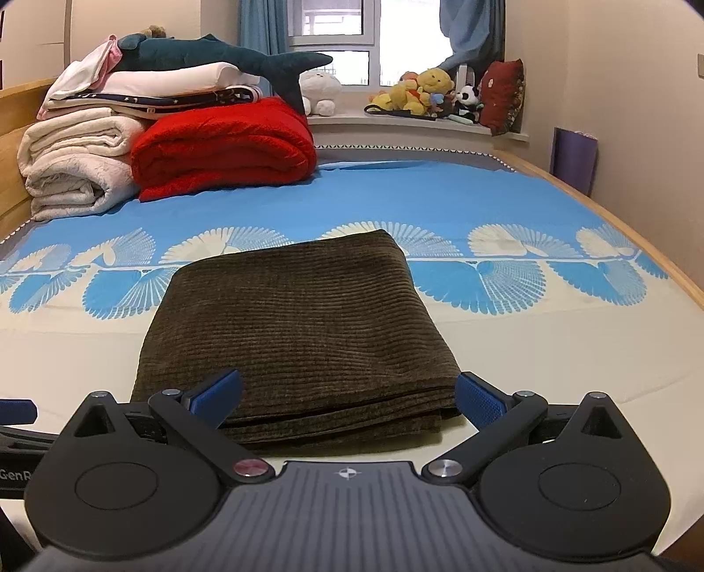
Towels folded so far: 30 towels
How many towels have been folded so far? So far, 30 towels have been folded.
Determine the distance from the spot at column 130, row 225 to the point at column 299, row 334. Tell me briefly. About 67.5cm.
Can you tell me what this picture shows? A gripper's view of a folded dark brown cloth on a large blue and cream surface, with stacked bedding and stuffed toys by a window behind it.
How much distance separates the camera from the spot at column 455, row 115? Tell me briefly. 134.5cm.
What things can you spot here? Brown cloth, folded bedding, stuffed toys, window, curtains, gripper
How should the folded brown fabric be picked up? Grip the folded layers together and lift gently
